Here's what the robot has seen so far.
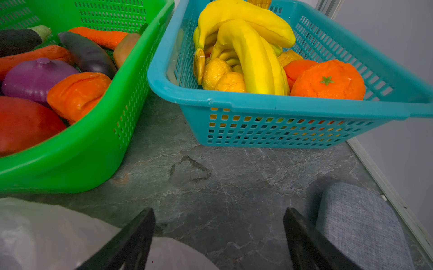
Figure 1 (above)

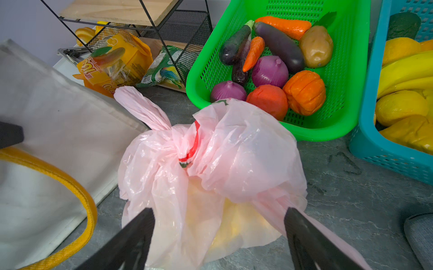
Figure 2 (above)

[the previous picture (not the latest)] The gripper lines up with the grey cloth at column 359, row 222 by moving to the right.
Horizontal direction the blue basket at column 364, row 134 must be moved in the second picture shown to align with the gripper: left.
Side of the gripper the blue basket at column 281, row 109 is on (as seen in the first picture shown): right
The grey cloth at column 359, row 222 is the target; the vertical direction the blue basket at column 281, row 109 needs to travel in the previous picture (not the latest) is down.
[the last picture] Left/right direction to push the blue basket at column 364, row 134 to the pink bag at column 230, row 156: left.
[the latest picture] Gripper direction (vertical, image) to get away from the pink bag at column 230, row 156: down.
